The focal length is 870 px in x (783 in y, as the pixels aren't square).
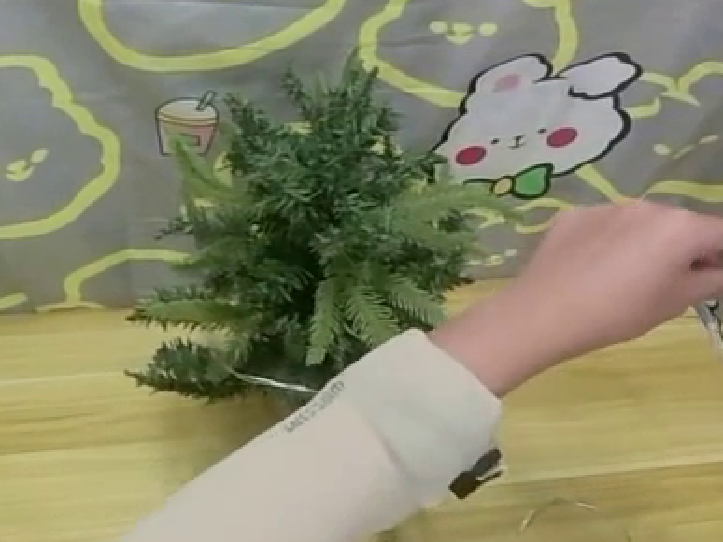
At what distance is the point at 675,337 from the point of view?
931 millimetres

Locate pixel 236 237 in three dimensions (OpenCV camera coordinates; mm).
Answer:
(-93, -28, 640)

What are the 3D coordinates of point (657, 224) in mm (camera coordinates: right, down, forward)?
(145, -26, 435)

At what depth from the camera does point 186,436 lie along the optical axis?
0.768 m

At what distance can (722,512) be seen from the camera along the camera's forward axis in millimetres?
773

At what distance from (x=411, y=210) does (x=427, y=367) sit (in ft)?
0.787

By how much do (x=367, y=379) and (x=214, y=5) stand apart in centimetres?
40.3

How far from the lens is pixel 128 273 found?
0.879 meters

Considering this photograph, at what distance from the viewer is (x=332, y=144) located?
579 mm

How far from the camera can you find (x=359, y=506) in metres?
0.381

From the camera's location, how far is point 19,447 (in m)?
0.747

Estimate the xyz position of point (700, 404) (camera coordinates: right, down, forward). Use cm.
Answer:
(32.5, 14.1, 86.7)

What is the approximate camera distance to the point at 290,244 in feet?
2.032

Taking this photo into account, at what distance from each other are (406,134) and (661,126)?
232mm

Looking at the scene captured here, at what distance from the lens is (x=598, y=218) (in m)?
0.455
